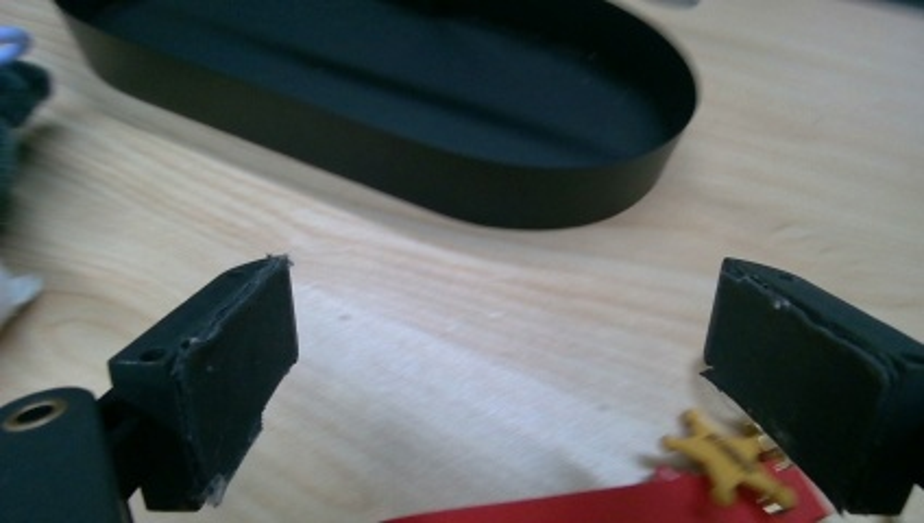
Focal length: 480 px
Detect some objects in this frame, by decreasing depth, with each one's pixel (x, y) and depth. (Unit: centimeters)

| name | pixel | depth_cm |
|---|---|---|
| black oval tray | [537, 114] | 21.9 |
| yellow star-shaped toy | [731, 463] | 11.6 |

